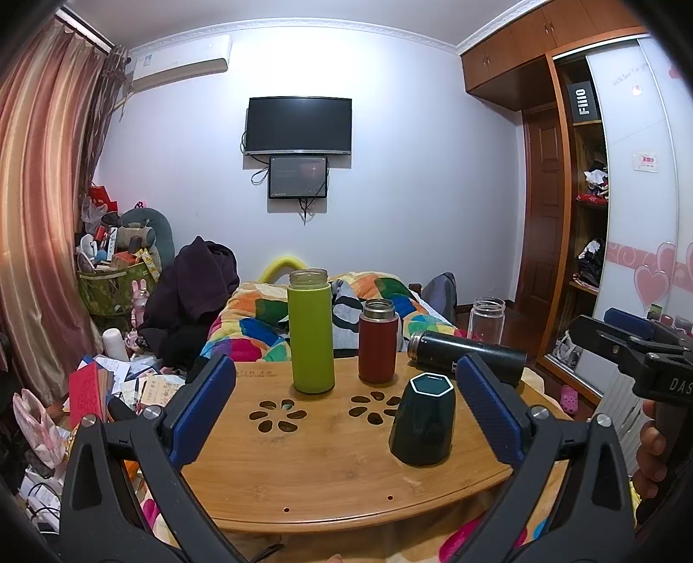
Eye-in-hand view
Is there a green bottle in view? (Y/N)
Y
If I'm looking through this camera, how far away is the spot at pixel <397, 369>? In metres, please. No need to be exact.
0.44 metres
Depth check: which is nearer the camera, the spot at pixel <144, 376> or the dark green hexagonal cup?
the dark green hexagonal cup
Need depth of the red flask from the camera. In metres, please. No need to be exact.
0.39 metres
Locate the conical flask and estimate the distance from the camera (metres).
no conical flask visible
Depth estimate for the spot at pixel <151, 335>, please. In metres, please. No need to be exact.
0.78 metres
